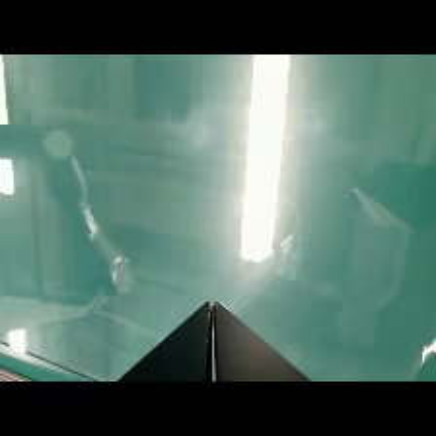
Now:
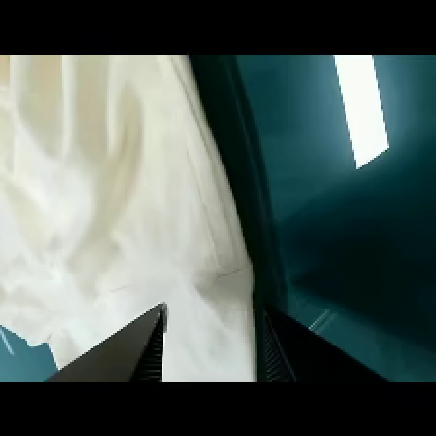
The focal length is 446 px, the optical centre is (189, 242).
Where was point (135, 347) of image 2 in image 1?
on the gripper
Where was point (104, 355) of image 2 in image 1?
on the gripper
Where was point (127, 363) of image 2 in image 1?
on the gripper
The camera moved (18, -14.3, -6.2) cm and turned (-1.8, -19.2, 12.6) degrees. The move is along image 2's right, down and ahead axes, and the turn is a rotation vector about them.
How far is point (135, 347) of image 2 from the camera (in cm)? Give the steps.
In image 1: it moves with the camera, so can't triangulate
Depth by eye ≈ 12.9 cm
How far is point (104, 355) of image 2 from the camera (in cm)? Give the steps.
In image 1: it moves with the camera, so can't triangulate
Depth by eye ≈ 12.2 cm
